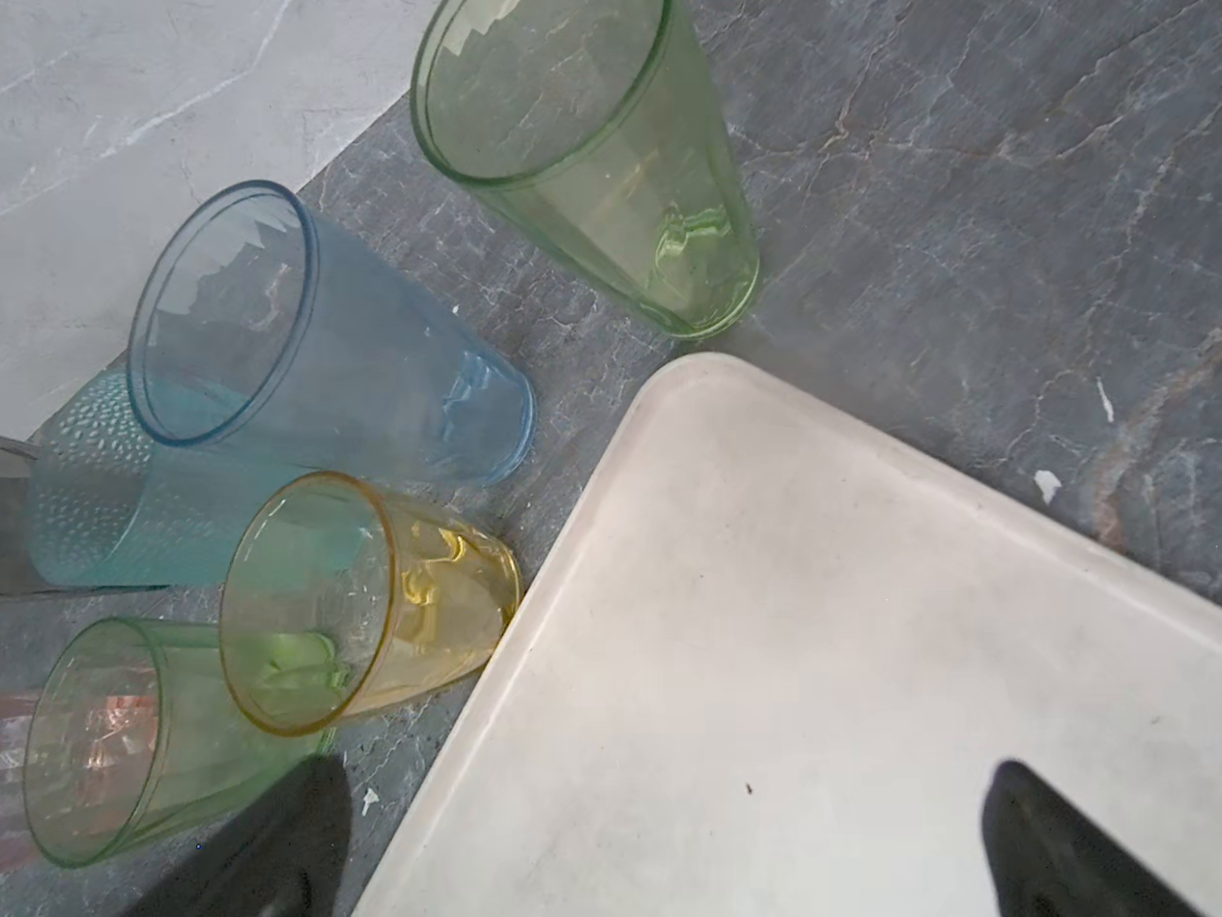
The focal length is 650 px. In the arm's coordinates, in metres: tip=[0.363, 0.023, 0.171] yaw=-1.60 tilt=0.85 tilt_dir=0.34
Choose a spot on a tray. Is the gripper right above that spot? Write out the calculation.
Tray: pixel (805, 627)
Spot straight below the gripper: (843, 704)
Offset right in the image ≈ -0.012 m
Offset up in the image ≈ 0.025 m
Image right, in the arm's axes = (cos(yaw), sin(yaw)) = (cos(-1.60), sin(-1.60)) = (-0.029, -1.000)
Image up, in the arm's axes = (-sin(yaw), cos(yaw)) = (1.000, -0.029)
Move = offset right × image right + offset up × image up = -0.012 × (-0.029, -1.000) + 0.025 × (1.000, -0.029) = (0.025, 0.011) m
Target = tip + move = (0.363, 0.023) + (0.025, 0.011) = (0.388, 0.034) m
Length of the move = √(0.025² + 0.011²) = 0.027 m
Lined up (within 0.02 m)? 0.027 ≥ 0.02, so no
